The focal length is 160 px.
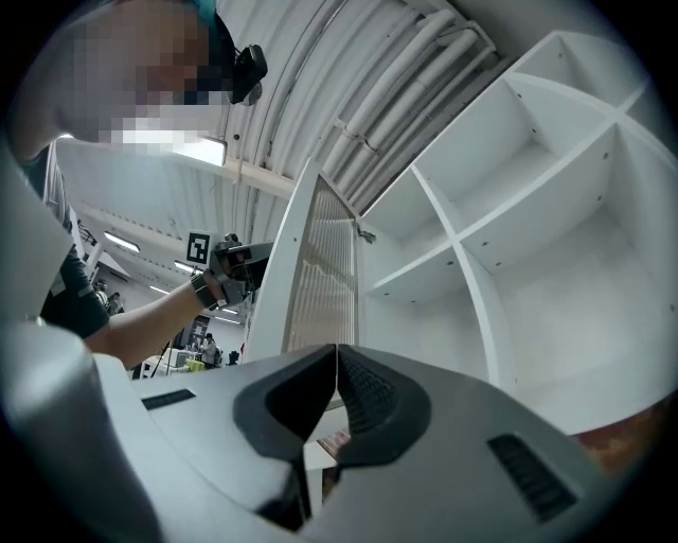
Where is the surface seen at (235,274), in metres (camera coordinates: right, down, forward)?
(-0.195, 0.010, 0.268)

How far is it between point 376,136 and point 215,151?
110.2cm

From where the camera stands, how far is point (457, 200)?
0.469m

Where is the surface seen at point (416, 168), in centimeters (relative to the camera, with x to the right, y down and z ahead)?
(22.9, -30.0, 40.5)

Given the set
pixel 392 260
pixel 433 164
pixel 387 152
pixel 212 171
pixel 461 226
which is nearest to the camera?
pixel 461 226

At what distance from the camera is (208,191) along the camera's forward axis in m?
1.455

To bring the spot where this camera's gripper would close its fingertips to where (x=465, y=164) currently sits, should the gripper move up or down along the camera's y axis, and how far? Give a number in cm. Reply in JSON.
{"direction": "up", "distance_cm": 37.5}

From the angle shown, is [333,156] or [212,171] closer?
[333,156]

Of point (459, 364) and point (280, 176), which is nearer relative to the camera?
point (459, 364)

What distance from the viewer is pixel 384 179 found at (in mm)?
1117

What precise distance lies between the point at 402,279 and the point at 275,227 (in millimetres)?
2000

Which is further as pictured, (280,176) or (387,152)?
(280,176)

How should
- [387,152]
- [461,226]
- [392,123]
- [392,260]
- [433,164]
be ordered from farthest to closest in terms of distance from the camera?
[387,152], [392,123], [392,260], [433,164], [461,226]

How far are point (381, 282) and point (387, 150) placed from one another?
963 mm

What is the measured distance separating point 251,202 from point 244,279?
1.782 m

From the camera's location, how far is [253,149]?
113.7 centimetres

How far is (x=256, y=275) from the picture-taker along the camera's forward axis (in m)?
0.294

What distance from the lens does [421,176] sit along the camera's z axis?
14.57 inches

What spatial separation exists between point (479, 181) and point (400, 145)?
26.06 inches

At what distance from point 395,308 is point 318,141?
139.2cm

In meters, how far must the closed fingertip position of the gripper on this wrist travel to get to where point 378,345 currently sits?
0.344

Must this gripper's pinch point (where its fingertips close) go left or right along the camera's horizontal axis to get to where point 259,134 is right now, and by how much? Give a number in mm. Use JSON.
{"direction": "left", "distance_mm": 679}

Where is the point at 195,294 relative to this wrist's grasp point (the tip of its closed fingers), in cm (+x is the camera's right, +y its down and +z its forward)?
(-27.7, -0.2, 14.3)

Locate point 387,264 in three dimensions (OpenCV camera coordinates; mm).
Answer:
(171, -15, 567)

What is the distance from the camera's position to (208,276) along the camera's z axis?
257 mm

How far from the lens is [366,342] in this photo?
37.8 centimetres

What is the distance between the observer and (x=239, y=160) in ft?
3.371
